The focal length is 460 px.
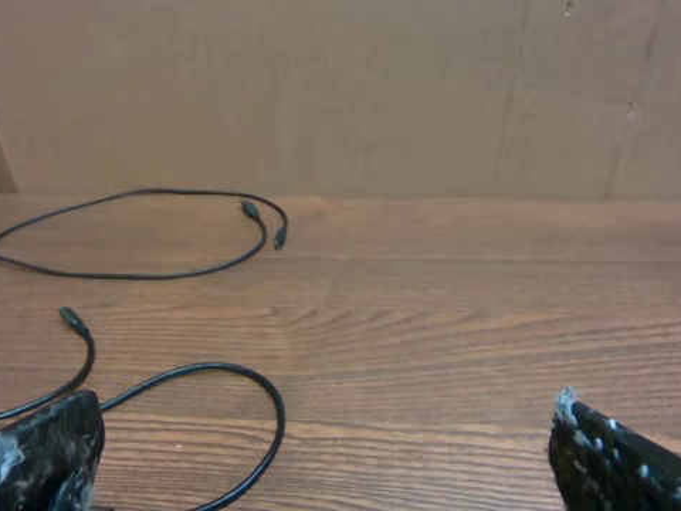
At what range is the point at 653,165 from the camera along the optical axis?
22.84 inches

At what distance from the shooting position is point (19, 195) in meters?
0.646

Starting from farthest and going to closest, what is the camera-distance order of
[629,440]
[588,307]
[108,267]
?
[108,267]
[588,307]
[629,440]

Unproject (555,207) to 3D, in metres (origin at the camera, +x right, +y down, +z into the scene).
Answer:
(0.268, -0.059, 0.577)

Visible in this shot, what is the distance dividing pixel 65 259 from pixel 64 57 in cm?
25.6

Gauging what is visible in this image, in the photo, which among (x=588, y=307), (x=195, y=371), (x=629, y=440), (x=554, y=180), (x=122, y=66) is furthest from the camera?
(x=554, y=180)

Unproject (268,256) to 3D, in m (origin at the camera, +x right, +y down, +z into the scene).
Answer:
(-0.076, 0.001, 0.487)

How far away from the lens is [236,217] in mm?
567

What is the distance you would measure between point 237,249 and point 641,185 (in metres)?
0.514

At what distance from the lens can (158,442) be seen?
11.29 inches

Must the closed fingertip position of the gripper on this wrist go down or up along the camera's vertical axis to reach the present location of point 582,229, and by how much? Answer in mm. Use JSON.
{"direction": "up", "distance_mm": 64}

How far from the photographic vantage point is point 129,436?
291mm

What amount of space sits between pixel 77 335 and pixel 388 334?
0.258m

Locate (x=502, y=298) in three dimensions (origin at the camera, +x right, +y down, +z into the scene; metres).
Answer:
(0.146, 0.039, 0.415)

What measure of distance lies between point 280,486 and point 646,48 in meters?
0.583

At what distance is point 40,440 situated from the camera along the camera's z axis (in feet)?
0.243

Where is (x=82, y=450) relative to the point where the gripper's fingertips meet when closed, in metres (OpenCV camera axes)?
(-0.047, 0.004, -0.008)

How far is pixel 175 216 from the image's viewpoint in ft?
1.886

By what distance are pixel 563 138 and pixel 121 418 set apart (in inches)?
22.05

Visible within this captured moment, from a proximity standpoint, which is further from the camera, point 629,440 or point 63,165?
point 63,165

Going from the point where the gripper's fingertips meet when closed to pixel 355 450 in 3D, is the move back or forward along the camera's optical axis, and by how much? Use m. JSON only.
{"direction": "forward", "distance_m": 0.185}

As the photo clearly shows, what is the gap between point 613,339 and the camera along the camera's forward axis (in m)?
0.366

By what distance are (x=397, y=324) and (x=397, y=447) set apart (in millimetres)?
121

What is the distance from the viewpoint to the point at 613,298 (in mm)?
413

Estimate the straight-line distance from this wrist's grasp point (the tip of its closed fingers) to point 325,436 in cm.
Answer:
21.1

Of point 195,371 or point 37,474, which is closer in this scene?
point 37,474
